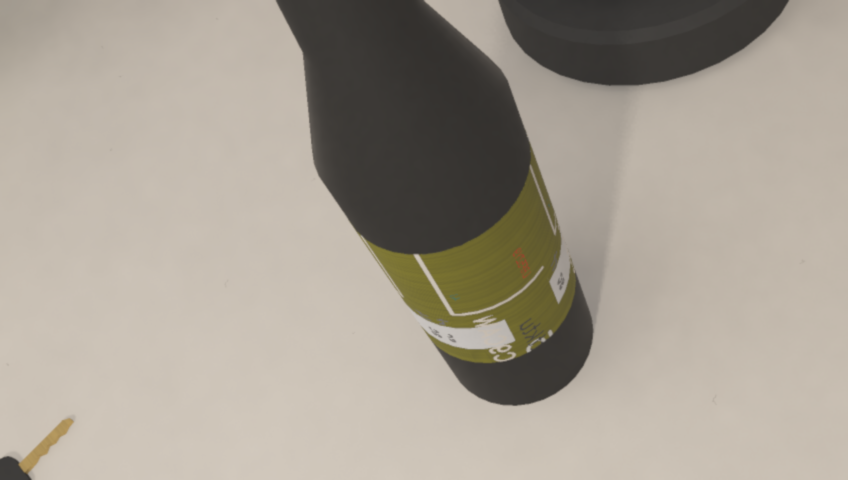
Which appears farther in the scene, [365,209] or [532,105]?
[532,105]

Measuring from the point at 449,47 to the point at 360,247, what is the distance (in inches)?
7.75

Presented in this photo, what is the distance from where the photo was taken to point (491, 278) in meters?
0.288

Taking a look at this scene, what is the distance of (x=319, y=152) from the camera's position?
0.850ft

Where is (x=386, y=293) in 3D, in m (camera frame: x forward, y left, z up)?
(0.410, 0.016, -0.023)

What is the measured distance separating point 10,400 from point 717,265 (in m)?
0.323

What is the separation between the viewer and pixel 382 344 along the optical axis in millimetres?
397

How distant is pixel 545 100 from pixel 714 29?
0.081 metres

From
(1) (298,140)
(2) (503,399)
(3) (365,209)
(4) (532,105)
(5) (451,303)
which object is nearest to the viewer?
(3) (365,209)

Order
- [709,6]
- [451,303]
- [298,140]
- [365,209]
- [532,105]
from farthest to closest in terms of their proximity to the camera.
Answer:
[298,140] → [532,105] → [709,6] → [451,303] → [365,209]

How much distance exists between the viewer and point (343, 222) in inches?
17.25

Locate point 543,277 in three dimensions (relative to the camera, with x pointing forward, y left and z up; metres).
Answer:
(0.306, -0.039, -0.012)

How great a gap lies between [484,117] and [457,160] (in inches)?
0.54

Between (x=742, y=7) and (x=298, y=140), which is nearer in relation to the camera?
(x=742, y=7)

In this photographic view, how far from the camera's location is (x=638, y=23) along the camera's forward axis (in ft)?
1.312

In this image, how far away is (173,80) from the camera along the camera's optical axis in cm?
52.9

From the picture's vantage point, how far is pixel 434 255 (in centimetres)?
27.3

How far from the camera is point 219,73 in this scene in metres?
0.520

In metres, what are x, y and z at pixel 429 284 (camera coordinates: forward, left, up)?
(0.288, -0.002, -0.013)

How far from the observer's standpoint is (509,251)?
0.283 metres

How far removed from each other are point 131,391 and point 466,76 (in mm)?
254

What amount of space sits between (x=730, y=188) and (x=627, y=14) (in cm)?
8.6

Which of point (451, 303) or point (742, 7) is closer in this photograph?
point (451, 303)
